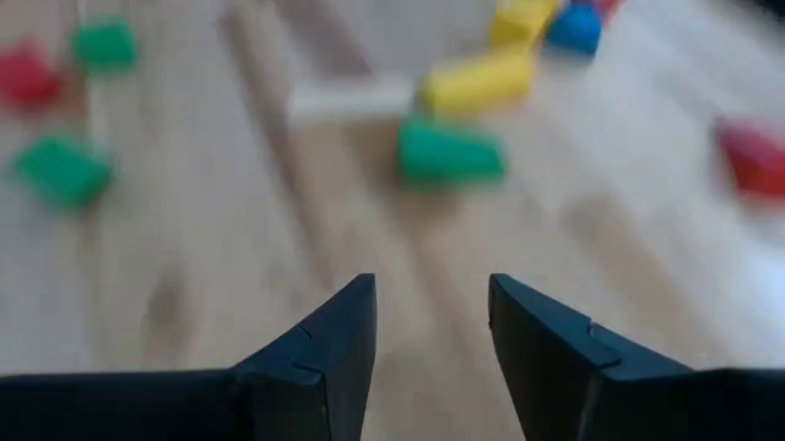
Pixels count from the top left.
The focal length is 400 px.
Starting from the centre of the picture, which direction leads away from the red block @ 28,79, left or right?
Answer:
right
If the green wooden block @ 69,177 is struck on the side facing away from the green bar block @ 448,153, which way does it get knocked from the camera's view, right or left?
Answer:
right
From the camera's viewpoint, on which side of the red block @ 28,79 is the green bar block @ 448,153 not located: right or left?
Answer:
left
